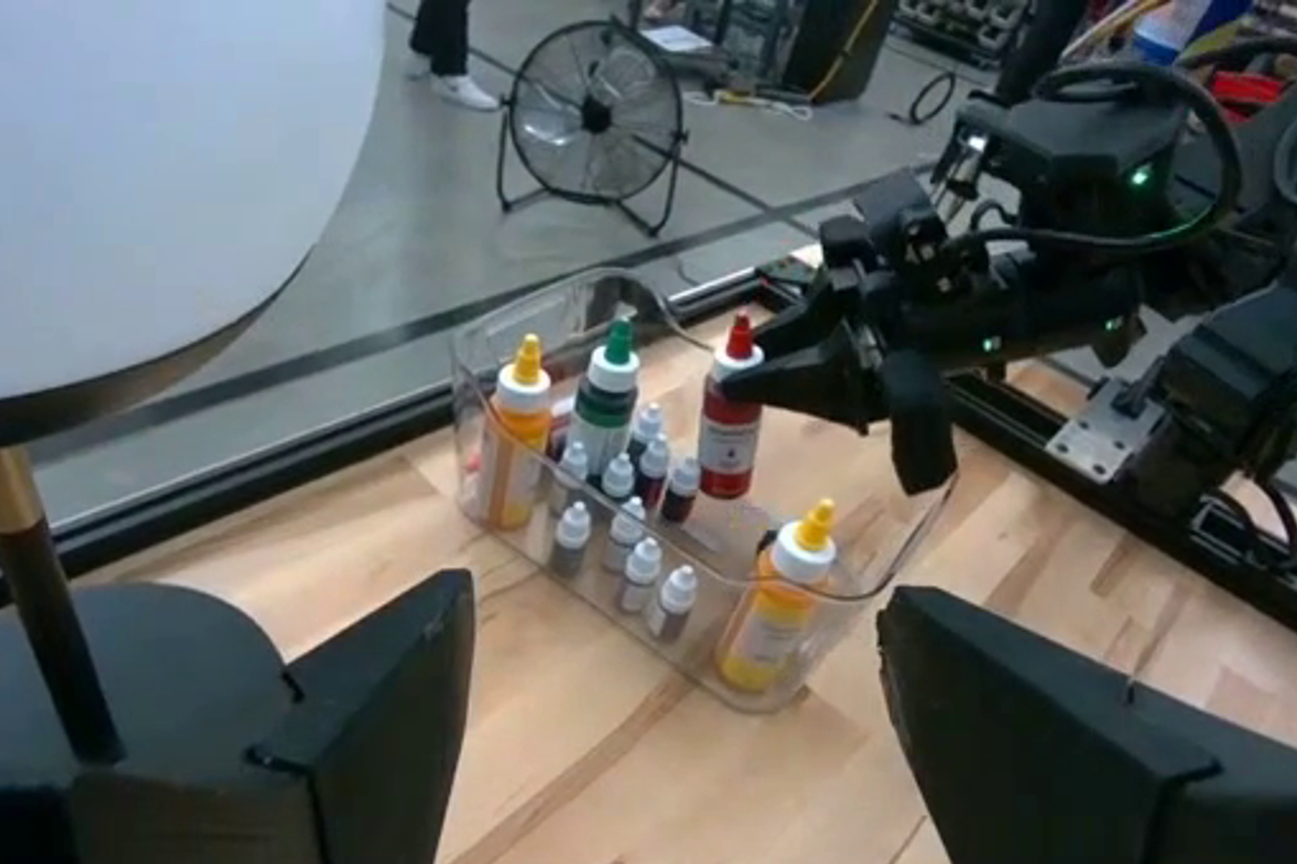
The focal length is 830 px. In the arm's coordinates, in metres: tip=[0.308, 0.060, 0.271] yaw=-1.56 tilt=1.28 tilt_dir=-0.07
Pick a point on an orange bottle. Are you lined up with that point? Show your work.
Orange bottle: pixel (521, 411)
Where the gripper would land if it went straight down: below the picture
Error right in the picture ≈ -0.013 m
Error up in the picture ≈ 0.288 m
Picture right, in the arm's axes = (cos(yaw), sin(yaw)) = (cos(-1.56), sin(-1.56)) = (0.011, -1.000)
Picture up, in the arm's axes = (-sin(yaw), cos(yaw)) = (1.000, 0.011)
Move = error right * picture right + error up * picture up = -0.013 * (0.011, -1.000) + 0.288 * (1.000, 0.011) = (0.288, 0.016) m
New position = tip + move = (0.308, 0.060) + (0.288, 0.016) = (0.596, 0.076) m
Distance to move = sqrt(0.288^2 + 0.016^2) = 0.288 m
Lined up (within 0.02 m)? 0.288 >= 0.02, so no
